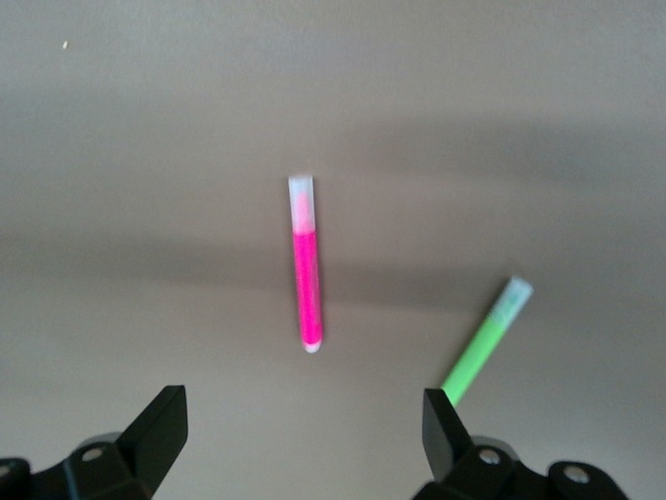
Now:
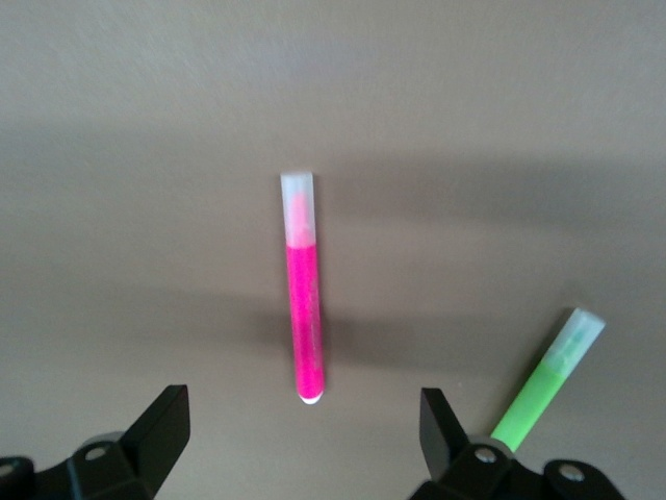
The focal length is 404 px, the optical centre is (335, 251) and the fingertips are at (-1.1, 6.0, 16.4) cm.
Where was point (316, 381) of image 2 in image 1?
[316, 335]
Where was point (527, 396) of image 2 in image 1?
[475, 344]
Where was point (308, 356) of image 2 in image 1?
[310, 317]
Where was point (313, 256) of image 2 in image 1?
[313, 238]
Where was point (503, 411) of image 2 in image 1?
[457, 358]
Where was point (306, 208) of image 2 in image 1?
[308, 204]
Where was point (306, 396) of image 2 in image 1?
[308, 347]
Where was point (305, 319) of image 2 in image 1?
[308, 289]
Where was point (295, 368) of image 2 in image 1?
[299, 326]
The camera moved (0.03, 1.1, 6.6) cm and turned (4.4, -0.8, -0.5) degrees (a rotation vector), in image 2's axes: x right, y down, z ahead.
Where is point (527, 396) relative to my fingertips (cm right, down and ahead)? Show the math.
Same point in image 1: (475, 344)
Lens distortion: small
With the camera's turn undone = (475, 344) rotated by (-4.4, 0.8, 0.5) degrees = (483, 379)
Parallax in x = 483 - 527 = -44 px
Pixels from centre = 483 - 335 = 148 px
Depth = (focal length · move right - pixels from centre · move ahead) / parallax = (404 · 0.03 - 148 · 6.6) / (-44) = (12.12 - 976.8) / (-44) = -964.68 / (-44) = 21.9 cm
Right of the camera = (x - centre x) · depth / focal length = (527 - 335) · 21.9 / 404 = 10.4 cm
Down from the camera = (y - centre y) · depth / focal length = (396 - 251) · 21.9 / 404 = 7.9 cm
From the fingertips = (right, down, depth) - fingertips = (10.4, 7.9, 21.9) - (-1.1, 6.0, 16.4) = (11.5, 1.9, 5.5) cm
Between the fingers? no
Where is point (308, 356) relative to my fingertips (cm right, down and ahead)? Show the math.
Same point in image 1: (310, 317)
Lens distortion: small
With the camera's turn undone = (310, 317) rotated by (-4.4, 0.8, 0.5) degrees = (315, 349)
Parallax in x = 315 - 308 = 7 px, too small to triangulate
Estimated depth ≈ 22.4 cm
Right of the camera = (x - centre x) · depth / focal length = (308 - 335) · 22.4 / 404 = -1.5 cm
Down from the camera = (y - centre y) · depth / focal length = (356 - 251) · 22.4 / 404 = 5.8 cm
From the fingertips = (right, down, depth) - fingertips = (-1.5, 5.8, 22.4) - (-1.1, 6.0, 16.4) = (-0.4, -0.2, 6.0) cm
Between the fingers? no
